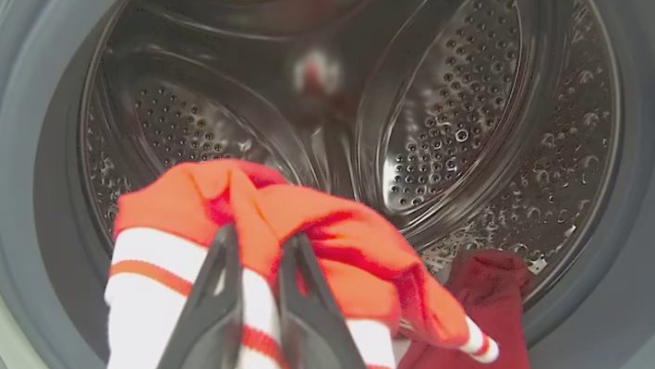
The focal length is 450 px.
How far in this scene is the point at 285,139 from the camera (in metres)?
0.51

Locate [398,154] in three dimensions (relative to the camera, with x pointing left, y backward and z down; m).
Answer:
(-0.080, -0.544, -0.034)

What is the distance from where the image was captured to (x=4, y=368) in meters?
0.20

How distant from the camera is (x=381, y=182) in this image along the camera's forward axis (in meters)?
0.56

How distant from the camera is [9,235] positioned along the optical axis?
17.3 centimetres

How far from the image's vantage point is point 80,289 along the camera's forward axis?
214 mm

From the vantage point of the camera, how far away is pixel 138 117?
1.576 ft

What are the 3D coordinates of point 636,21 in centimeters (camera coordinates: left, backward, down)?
(-11.4, -18.4, -6.1)

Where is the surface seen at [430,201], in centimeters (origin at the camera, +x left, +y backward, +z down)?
(-12.1, -56.4, 2.1)

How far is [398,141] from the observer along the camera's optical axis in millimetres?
537

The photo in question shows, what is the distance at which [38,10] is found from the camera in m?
0.13

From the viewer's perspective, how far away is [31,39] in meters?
0.14
